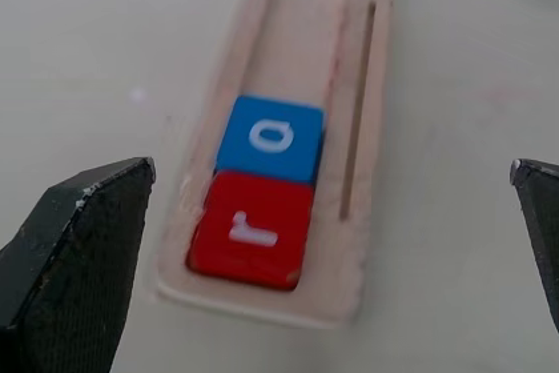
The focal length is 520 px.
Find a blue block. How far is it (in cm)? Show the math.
Position in the image: (273, 137)
Edges: (226, 131), (320, 146)
Size in the image = √((320 − 226)² + (146 − 131)²) = 95 px
Real size ≈ 3.0 cm
Distance = focal length × real size / size in the image = 520 × 3.0 / 95 = 16.4 cm
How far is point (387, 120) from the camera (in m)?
0.172
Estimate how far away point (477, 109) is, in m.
0.178
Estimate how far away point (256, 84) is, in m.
0.177
